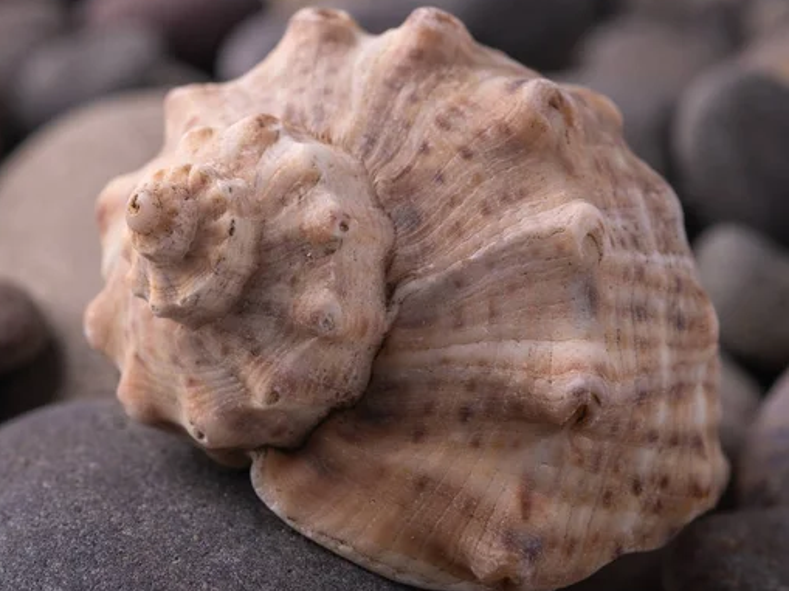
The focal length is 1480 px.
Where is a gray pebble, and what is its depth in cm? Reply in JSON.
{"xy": [645, 75], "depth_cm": 30.6}
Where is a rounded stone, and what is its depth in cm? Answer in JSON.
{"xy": [61, 228], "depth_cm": 24.0}
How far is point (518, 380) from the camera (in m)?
0.16
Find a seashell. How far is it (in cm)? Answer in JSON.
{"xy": [420, 306], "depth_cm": 16.6}
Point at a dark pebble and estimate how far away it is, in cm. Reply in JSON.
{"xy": [84, 70], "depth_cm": 28.6}
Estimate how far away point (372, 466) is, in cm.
16.8
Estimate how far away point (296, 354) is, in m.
0.16
